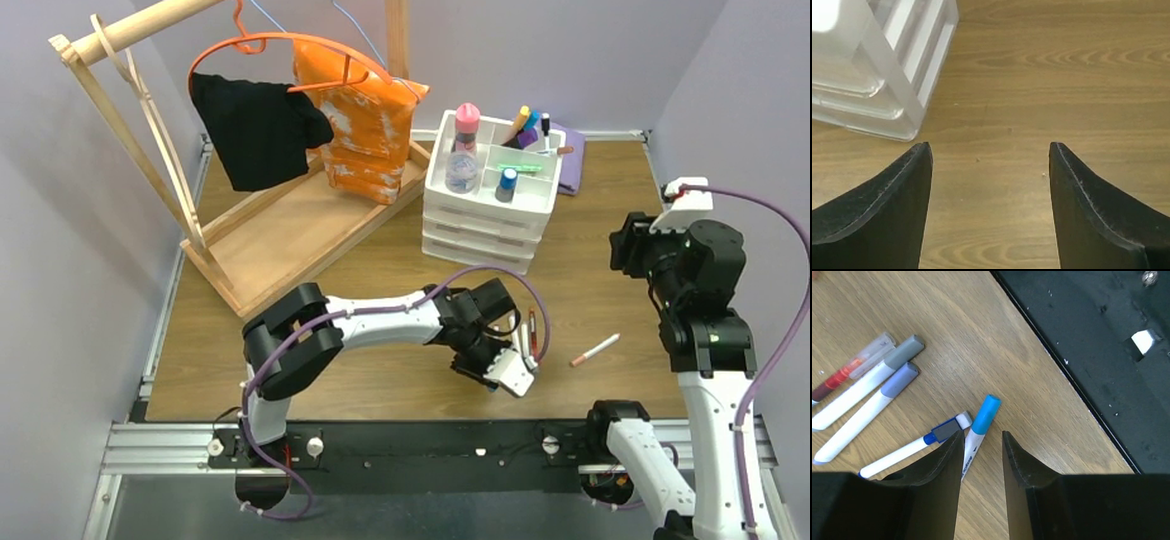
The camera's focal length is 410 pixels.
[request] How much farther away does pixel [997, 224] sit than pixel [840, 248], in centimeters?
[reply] 35 centimetres.
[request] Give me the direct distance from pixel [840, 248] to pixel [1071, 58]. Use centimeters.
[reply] 43 centimetres.
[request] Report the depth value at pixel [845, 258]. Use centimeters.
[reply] 7 centimetres.
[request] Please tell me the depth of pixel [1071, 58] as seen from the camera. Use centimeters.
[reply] 47 centimetres.
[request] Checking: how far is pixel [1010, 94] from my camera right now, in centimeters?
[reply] 46 centimetres.
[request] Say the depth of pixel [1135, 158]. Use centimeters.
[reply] 44 centimetres.
